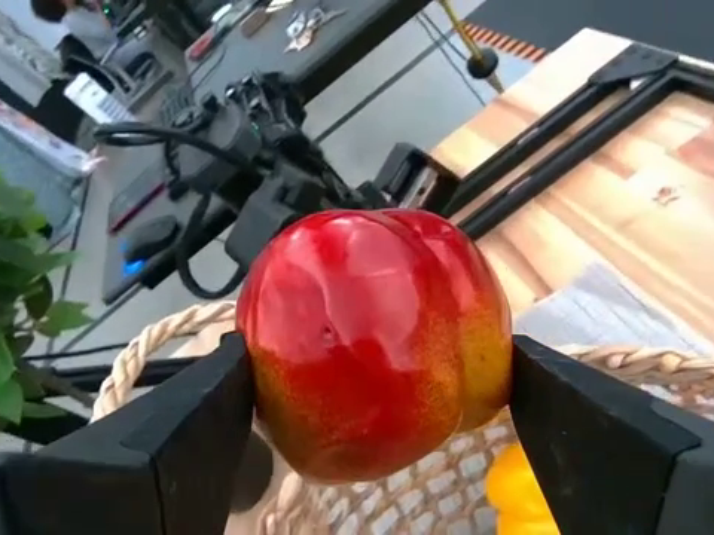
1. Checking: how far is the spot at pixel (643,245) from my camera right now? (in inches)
From where the picture was taken, the spot at pixel (643,245) is about 16.7 inches away.
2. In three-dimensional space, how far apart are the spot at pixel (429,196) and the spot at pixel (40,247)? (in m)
The spot at pixel (429,196) and the spot at pixel (40,247) are 0.258 metres apart.
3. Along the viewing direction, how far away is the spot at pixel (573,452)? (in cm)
Along the camera's viewing axis, the spot at pixel (573,452) is 8.0 centimetres out.
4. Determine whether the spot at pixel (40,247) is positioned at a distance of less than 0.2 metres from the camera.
no
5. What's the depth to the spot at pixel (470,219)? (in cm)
Measured from the camera, the spot at pixel (470,219) is 53.2 centimetres away.
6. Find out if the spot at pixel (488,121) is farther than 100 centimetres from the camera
no
